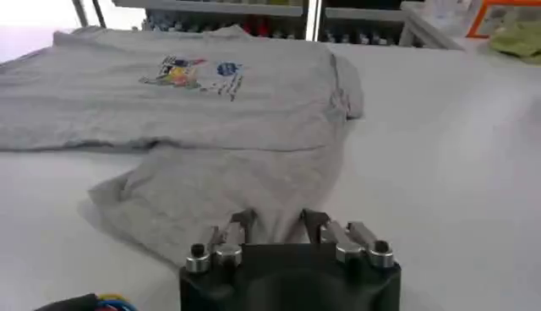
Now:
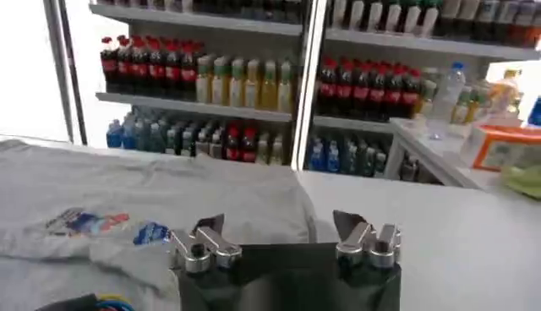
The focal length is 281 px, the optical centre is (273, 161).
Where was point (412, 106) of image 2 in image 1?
out of view
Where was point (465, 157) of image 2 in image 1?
[462, 28]
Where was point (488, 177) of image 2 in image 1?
[478, 44]
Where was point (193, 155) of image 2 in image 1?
hidden
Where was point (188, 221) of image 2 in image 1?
[213, 71]
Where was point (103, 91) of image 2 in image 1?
out of view
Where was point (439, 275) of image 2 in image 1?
[397, 95]
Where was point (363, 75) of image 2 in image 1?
out of view
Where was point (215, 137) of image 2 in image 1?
hidden
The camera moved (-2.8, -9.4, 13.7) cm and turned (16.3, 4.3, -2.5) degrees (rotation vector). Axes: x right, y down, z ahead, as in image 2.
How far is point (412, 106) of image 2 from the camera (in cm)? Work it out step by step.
Match in image 1: out of view, so can't triangulate
Estimated depth ~ 121.3 cm
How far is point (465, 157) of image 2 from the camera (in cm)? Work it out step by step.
Match in image 1: (462, 28)
Lens distortion: small
Without the rotation = (462, 28) rotated by (-16.3, -4.3, 2.5) degrees = (423, 127)
Shift in x = 423 - 465 = -42 px
Pixels from centre = 423 - 273 = 150 px
Depth = (focal length * move right - pixels from centre * move ahead) / shift = (281 * (-2.8) - 150 * 13.7) / (-42) = (-786.8 - 2055) / (-42) = -2841.8 / (-42) = 67.7 cm
